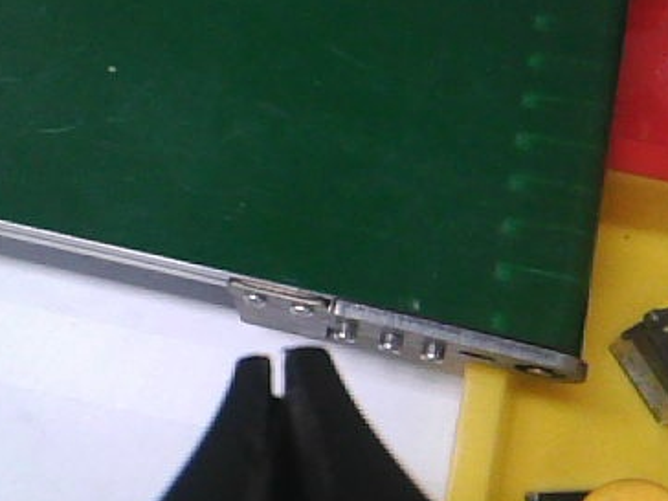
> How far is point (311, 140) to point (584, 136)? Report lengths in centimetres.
That's roughly 8.9 cm.
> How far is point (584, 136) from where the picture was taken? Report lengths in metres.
I'd estimate 0.301 m.
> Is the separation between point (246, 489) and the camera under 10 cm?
Yes.
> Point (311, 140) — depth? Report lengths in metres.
The depth is 0.298 m.
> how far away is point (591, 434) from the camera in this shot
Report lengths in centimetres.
34.8 cm.
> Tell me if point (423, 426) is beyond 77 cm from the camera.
No.
